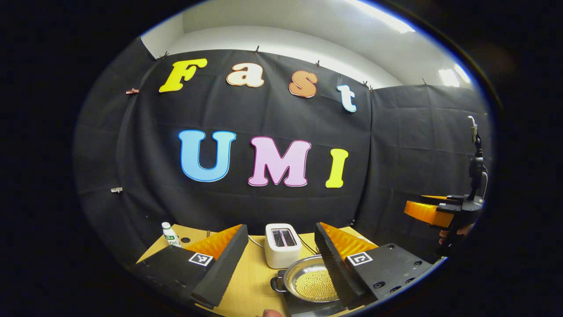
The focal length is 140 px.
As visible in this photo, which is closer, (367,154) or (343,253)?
(343,253)

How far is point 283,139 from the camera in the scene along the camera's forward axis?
2.711 ft

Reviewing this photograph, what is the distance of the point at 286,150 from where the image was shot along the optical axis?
2.756 feet

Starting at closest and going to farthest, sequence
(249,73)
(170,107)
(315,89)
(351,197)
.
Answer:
1. (170,107)
2. (249,73)
3. (315,89)
4. (351,197)

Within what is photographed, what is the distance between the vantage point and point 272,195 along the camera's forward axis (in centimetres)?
83.4

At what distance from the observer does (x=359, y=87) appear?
3.143 feet

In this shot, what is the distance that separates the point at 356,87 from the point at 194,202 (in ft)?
5.220

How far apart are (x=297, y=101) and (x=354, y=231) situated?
3.467 feet

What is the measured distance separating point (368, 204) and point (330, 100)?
1.028 metres

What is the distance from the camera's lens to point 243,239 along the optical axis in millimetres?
122

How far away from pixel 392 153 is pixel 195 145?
141.1cm

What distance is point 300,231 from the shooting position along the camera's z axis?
0.919 meters

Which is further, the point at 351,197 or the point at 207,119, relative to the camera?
the point at 351,197

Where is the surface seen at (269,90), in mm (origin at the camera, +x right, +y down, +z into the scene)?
(-67, -495, 770)

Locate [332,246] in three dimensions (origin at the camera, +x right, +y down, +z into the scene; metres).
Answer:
(0.041, 0.077, 0.088)

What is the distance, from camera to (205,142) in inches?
27.37

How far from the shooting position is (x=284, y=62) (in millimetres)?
764
